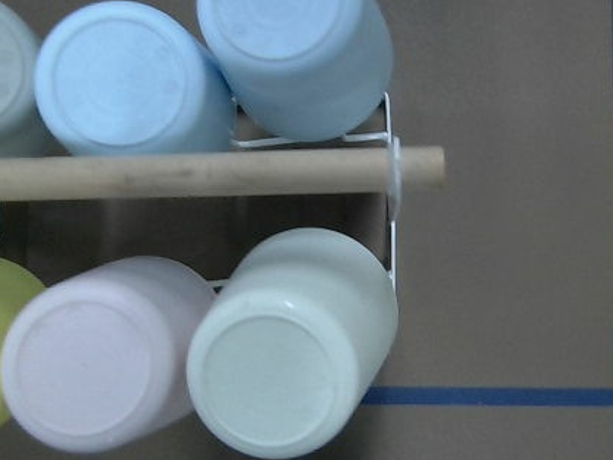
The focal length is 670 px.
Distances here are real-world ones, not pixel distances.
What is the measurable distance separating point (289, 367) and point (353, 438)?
0.17 meters

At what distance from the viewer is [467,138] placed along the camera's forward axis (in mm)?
377

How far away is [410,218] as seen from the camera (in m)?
0.38

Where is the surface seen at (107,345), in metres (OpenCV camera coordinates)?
(-0.065, 0.038, 0.227)

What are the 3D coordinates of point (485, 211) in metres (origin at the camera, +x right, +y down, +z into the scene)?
(0.100, -0.011, 0.373)

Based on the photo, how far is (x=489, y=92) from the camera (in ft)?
1.24

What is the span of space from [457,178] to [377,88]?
0.12m

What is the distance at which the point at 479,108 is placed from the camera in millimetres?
377

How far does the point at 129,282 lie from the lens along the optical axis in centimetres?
23.9

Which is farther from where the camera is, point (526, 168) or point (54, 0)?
point (54, 0)

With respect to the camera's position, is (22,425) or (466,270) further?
(466,270)

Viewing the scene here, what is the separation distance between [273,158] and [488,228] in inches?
7.78

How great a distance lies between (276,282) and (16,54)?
0.417ft

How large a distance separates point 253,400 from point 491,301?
192 mm

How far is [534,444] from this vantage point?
364 millimetres

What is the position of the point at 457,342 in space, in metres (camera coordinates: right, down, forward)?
(0.084, 0.062, 0.371)

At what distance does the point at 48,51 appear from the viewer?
232 mm

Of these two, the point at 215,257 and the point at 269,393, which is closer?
the point at 269,393

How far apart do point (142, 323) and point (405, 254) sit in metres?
0.18

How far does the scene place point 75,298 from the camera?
0.23 metres

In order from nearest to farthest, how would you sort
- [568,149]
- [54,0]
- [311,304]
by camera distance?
[311,304]
[568,149]
[54,0]

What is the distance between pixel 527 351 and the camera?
0.37 metres

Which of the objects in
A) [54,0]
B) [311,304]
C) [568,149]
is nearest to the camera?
[311,304]
